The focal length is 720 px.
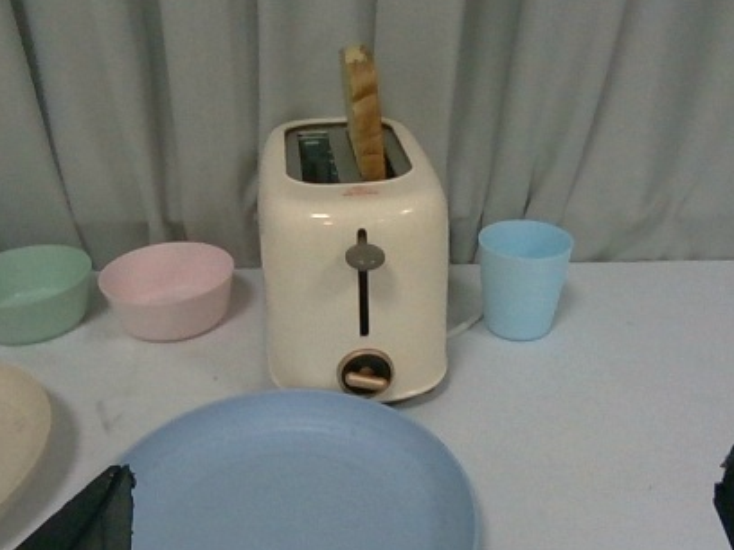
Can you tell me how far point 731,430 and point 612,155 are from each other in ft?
0.895

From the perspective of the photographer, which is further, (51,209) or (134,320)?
(51,209)

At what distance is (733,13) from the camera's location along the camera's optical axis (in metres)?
0.602

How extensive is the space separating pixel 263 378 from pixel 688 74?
0.448m

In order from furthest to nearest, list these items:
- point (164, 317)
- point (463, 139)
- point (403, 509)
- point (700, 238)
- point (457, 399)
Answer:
1. point (700, 238)
2. point (463, 139)
3. point (164, 317)
4. point (457, 399)
5. point (403, 509)

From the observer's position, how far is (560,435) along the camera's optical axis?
50.2 cm

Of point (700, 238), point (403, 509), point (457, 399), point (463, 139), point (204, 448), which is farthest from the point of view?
point (700, 238)

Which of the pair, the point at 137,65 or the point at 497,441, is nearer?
the point at 497,441

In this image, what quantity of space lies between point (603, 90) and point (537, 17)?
0.313 ft

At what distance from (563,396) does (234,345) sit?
270mm

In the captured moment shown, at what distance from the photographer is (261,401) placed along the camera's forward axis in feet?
1.626

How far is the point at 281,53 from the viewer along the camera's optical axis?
601mm

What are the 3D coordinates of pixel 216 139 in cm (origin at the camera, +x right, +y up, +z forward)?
(-13.4, 12.0, 63.7)

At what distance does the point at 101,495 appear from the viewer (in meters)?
0.088

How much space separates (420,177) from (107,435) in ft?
0.944

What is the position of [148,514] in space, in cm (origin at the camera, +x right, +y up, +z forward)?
(-13.2, -14.5, 42.1)

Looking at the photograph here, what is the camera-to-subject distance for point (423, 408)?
0.529m

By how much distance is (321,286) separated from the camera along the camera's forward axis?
469 mm

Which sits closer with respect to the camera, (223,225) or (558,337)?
(558,337)

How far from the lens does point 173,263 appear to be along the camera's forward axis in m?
0.678

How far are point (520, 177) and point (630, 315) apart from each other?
0.159 metres

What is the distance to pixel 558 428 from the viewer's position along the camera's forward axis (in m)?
0.510

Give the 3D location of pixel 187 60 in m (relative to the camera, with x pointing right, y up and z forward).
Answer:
(-0.149, 0.178, 0.597)
